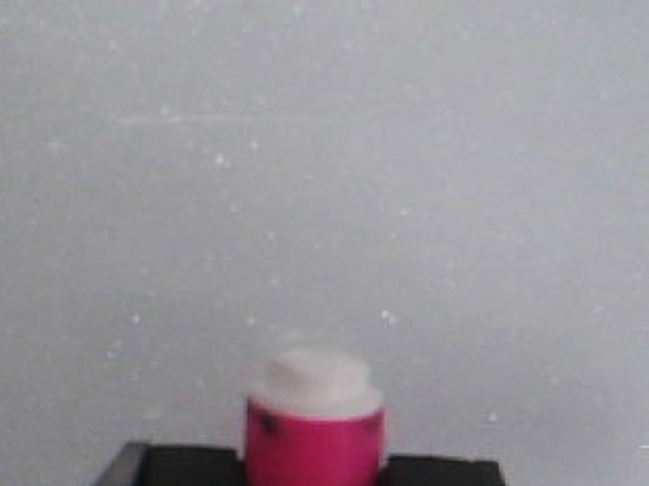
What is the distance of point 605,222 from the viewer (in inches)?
5.02

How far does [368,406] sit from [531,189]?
0.036 metres

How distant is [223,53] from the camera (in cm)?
12.5

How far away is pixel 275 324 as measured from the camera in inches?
4.99

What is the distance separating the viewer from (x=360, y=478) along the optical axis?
0.109 metres

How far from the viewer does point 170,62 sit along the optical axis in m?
0.125

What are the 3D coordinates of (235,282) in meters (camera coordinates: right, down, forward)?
(-0.011, 0.005, 0.126)

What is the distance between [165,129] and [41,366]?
0.107 ft

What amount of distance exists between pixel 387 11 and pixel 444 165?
0.064 feet

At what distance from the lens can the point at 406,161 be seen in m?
0.126

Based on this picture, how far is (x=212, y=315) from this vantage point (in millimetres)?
126

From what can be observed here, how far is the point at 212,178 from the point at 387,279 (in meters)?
0.025

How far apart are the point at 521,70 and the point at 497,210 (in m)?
0.017

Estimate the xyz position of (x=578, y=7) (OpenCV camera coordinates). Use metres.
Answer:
(0.030, -0.028, 0.126)

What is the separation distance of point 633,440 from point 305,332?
43 mm

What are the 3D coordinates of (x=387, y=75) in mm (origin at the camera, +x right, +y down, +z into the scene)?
(8, -20, 126)

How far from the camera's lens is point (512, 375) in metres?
0.128

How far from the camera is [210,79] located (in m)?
0.125

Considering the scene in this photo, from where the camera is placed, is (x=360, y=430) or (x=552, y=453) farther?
(x=552, y=453)
